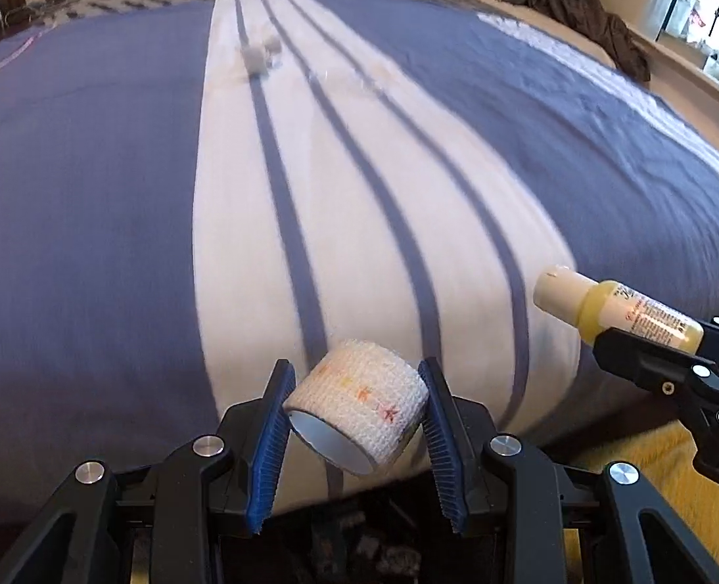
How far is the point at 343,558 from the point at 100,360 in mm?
487

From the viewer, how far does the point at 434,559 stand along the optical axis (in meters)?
0.46

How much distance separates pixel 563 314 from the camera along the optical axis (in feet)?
0.54

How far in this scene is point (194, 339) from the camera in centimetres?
15.8

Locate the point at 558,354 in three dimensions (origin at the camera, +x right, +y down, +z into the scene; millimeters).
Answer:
(114, 37, 211)

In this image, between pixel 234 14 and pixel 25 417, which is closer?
pixel 25 417

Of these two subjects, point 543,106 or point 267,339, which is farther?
point 543,106

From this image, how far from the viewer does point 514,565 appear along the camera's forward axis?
0.05 metres

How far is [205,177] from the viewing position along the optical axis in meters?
0.21

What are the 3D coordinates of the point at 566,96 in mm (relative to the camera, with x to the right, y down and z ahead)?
(274, -254, 439)

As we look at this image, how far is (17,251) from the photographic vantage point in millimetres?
160

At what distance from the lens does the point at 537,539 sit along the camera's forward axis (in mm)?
53

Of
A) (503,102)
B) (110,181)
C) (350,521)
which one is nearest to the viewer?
(110,181)

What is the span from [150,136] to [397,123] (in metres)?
0.18

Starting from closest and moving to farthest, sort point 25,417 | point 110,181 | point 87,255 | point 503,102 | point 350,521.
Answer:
point 25,417, point 87,255, point 110,181, point 503,102, point 350,521

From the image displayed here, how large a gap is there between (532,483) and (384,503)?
52.4 centimetres

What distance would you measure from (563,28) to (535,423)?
1361 millimetres

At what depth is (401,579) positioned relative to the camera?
1.521 ft

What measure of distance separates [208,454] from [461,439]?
0.177 feet

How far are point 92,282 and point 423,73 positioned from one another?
365mm

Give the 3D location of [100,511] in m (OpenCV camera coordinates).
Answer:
(-0.046, 0.040, 0.054)

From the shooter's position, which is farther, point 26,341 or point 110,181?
point 110,181

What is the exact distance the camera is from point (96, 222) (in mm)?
181
